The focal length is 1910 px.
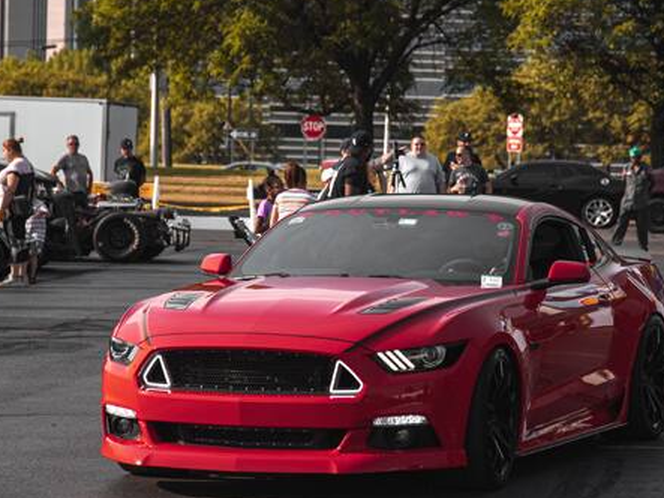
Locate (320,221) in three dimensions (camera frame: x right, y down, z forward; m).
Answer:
(-0.06, -0.15, 9.99)

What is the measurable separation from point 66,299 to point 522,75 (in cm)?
4803

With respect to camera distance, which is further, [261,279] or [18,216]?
[18,216]

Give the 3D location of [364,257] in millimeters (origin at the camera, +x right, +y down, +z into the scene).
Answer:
(165, 41, 9515)

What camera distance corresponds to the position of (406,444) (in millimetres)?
8184

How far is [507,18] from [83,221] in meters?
26.2

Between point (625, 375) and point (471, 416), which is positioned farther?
point (625, 375)

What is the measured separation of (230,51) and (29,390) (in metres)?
36.8

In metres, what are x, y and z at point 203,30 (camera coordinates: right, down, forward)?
(-3.40, -5.75, 50.26)

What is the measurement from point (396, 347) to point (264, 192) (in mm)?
14941

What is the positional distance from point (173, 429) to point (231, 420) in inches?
14.8

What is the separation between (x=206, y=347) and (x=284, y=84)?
43343 mm

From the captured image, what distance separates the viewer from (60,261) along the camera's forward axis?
28.4 meters

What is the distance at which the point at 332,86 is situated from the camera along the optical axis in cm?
5259

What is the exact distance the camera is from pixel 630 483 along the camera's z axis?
347 inches

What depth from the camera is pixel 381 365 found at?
8128 millimetres

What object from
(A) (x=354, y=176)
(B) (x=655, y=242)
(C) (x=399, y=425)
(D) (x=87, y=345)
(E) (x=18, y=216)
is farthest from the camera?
(B) (x=655, y=242)

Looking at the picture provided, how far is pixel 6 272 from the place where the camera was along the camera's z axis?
2338 cm

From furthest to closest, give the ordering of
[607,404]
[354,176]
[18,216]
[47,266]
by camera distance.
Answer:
[47,266], [18,216], [354,176], [607,404]

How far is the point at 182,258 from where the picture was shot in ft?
95.7

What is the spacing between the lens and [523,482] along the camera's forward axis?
29.1 ft

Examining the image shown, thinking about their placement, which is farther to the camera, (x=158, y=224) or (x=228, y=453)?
(x=158, y=224)

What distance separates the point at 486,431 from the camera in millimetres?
8412
